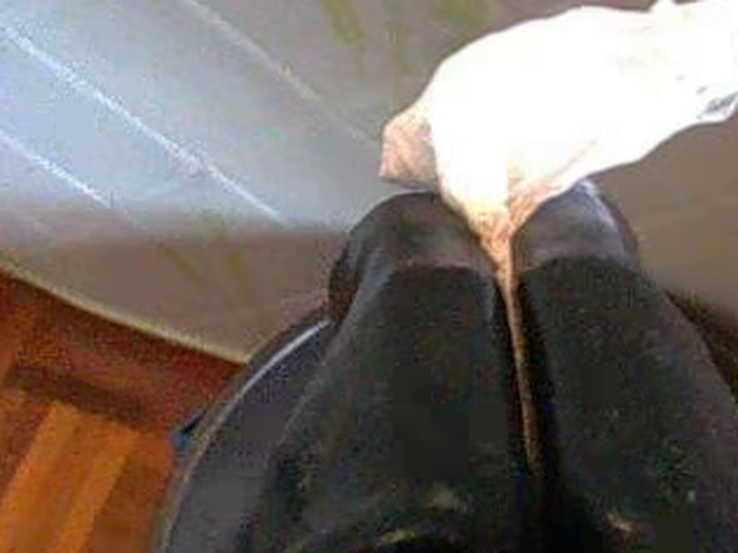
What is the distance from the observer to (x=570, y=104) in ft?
0.306

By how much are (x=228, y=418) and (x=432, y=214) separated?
0.337 metres

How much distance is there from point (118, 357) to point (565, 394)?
718 mm

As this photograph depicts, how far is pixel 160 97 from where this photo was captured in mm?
407

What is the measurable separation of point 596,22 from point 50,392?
71.2 cm

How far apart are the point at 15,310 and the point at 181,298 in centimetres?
20.1

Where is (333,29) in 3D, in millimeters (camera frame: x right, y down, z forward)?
(-11, -82, 319)

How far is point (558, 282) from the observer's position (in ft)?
0.244

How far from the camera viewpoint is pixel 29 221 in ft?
2.043

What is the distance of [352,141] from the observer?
1.246 feet

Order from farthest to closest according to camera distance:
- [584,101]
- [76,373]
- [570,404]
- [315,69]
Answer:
[76,373] → [315,69] → [584,101] → [570,404]

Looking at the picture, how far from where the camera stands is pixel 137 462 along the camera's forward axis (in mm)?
714

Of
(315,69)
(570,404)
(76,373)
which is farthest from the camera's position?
(76,373)

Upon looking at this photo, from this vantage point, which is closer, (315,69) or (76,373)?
(315,69)

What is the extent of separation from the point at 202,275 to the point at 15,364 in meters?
0.250

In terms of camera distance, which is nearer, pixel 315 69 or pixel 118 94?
pixel 315 69

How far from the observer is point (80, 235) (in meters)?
0.610

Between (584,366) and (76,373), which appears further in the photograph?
(76,373)

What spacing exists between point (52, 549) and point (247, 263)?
0.301 m

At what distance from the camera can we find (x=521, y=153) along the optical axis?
0.299ft

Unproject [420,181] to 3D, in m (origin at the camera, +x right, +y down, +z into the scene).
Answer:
(0.005, -0.010, 0.096)

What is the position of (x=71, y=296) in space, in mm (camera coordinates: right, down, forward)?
(-225, 15, 748)

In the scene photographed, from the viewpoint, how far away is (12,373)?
0.759 metres
